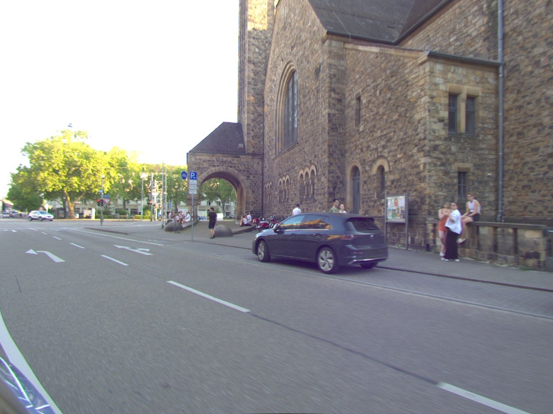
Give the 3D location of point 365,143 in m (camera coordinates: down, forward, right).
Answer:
(-2.97, 16.24, 4.24)

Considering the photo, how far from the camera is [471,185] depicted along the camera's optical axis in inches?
490

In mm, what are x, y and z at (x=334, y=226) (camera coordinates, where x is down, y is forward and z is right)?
(443, 8188, 1396)

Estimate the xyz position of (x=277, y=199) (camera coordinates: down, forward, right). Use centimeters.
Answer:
(-57, 2798, 14)

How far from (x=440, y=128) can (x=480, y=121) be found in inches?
73.3

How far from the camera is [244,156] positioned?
109ft

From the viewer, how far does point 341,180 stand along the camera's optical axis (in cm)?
1832

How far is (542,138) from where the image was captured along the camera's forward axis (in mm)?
11098

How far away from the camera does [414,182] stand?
12655mm

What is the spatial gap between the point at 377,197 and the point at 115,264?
10.7m

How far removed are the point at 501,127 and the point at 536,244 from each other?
6.20 metres

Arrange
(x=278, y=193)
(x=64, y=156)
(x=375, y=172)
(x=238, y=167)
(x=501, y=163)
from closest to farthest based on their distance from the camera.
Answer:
(x=501, y=163) → (x=375, y=172) → (x=278, y=193) → (x=238, y=167) → (x=64, y=156)

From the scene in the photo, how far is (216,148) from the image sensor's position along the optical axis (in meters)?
33.3

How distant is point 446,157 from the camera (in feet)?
40.0

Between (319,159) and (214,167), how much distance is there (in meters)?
15.8

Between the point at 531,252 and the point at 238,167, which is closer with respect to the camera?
the point at 531,252

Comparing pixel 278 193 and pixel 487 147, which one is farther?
pixel 278 193

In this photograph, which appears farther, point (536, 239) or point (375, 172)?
point (375, 172)

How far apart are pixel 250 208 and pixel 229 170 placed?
13.4 feet

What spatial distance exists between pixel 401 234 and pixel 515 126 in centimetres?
547

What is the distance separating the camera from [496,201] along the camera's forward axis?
12711 mm

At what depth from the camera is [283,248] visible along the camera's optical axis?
9.46 m

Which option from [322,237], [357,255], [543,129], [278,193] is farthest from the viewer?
[278,193]
